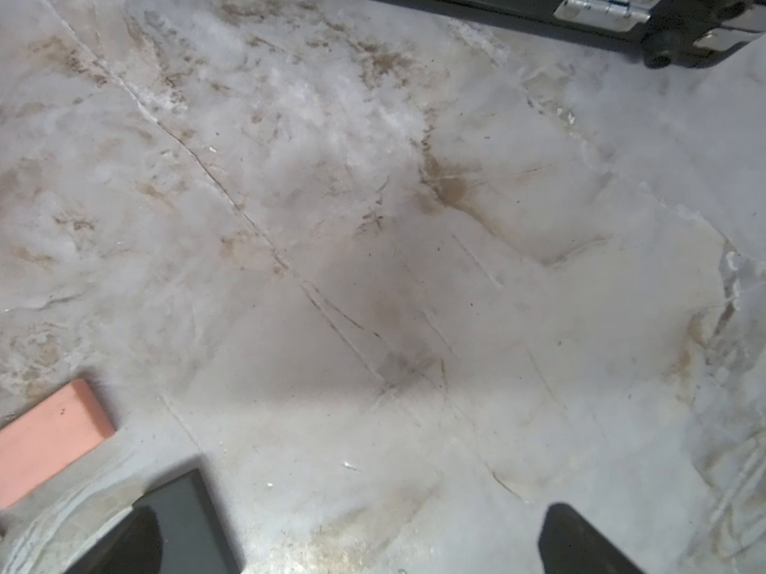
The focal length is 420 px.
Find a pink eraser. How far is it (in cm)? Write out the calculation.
Pixel: (63, 428)
Endpoints: (22, 416), (60, 471)
Size in the image = √((60 − 22)² + (471 − 416)²) = 67 px
Physical size ≈ 2.4 cm
Depth = focal length × physical size / size in the image = 420 × 2.4 / 67 = 15.0 cm
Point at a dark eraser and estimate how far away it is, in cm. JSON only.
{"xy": [199, 566], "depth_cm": 15.7}
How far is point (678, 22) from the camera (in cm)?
16.3
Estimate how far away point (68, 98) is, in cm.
17.6
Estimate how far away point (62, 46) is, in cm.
17.7
